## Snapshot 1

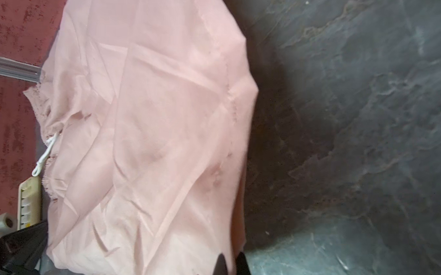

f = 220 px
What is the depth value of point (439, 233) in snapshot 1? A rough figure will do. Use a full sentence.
Relative to the camera, point (439, 233) in snapshot 1 sits at a depth of 87 mm.
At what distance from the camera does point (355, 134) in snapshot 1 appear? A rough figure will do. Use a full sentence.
From where the picture was taken, point (355, 134) in snapshot 1 is about 111 mm away.
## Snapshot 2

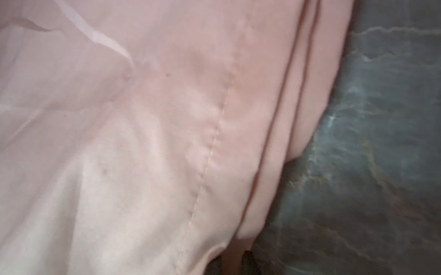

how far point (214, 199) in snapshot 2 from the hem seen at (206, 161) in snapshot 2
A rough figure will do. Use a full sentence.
As the crow flies, point (214, 199) in snapshot 2 to the hem seen at (206, 161) in snapshot 2 is 14 mm.
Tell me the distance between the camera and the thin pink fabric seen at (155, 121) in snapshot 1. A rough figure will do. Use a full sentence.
The thin pink fabric seen at (155, 121) in snapshot 1 sits 178 mm from the camera.
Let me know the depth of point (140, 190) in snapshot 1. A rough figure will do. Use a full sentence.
From the lens, point (140, 190) in snapshot 1 is about 183 mm away.
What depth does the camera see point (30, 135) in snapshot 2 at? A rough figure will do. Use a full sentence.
Point (30, 135) in snapshot 2 has a depth from the camera of 129 mm.
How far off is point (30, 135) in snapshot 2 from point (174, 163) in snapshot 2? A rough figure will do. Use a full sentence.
Point (30, 135) in snapshot 2 lies at a distance from point (174, 163) in snapshot 2 of about 99 mm.
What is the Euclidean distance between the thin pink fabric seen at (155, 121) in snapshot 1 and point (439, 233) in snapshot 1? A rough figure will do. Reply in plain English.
Straight-line distance, the thin pink fabric seen at (155, 121) in snapshot 1 to point (439, 233) in snapshot 1: 176 mm.
